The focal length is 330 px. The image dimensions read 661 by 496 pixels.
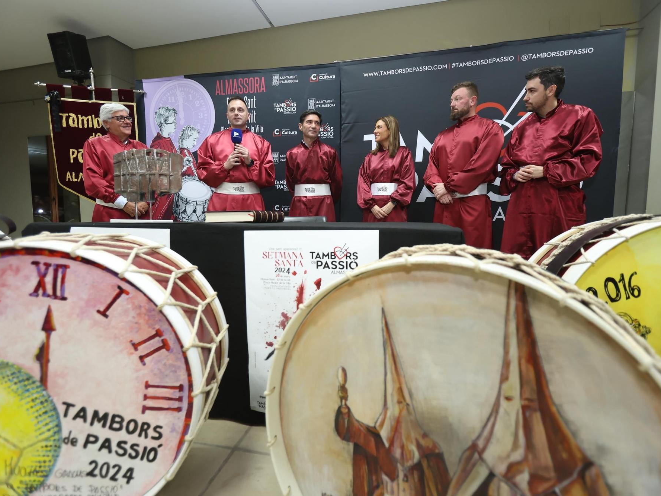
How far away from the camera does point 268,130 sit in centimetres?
342

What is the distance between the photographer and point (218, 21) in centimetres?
355

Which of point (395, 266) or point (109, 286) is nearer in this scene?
point (395, 266)

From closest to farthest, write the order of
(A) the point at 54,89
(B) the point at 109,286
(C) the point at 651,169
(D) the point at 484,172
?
(B) the point at 109,286
(D) the point at 484,172
(C) the point at 651,169
(A) the point at 54,89

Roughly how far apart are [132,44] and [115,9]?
88 cm

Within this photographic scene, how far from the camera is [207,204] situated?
11.8ft

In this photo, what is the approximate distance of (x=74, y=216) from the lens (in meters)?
4.93

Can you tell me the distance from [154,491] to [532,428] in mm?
666

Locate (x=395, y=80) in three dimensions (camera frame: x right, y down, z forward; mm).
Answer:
(593, -1509, 2940)

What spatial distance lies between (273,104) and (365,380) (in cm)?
332

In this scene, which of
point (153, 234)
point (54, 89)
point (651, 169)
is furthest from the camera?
point (54, 89)

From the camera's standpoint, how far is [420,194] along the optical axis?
3.02m

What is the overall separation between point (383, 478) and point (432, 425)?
13 centimetres

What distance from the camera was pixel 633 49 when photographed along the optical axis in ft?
9.23

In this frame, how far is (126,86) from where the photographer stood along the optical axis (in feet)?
13.8

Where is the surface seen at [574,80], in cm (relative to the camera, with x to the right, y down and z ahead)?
(189, -129, 248)

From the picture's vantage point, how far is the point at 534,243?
1.99 metres

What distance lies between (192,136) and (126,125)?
1.26 metres

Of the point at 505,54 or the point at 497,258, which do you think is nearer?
the point at 497,258

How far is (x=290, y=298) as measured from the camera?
996 mm

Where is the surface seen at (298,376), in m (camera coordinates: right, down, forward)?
(-0.06, 0.24, 0.61)

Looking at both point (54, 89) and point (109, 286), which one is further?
point (54, 89)

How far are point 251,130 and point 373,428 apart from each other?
3.36 meters
